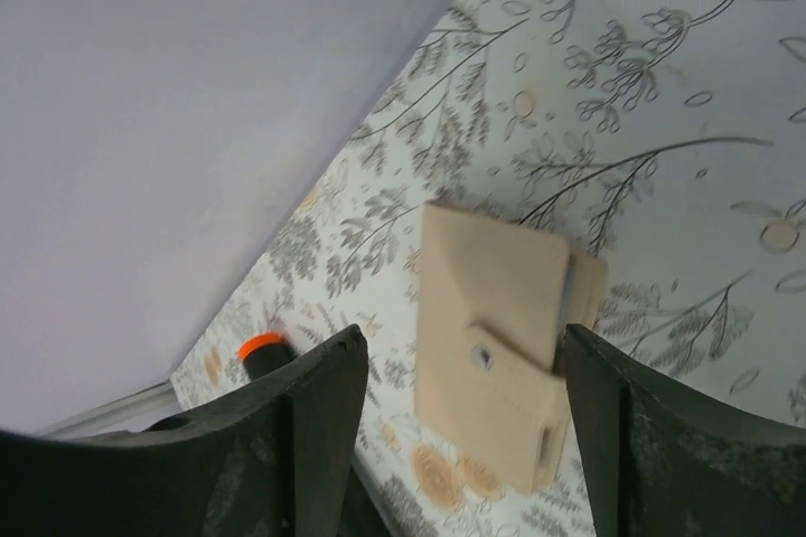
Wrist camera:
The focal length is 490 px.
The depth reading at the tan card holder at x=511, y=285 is 0.17m.
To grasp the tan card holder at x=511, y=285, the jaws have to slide right.
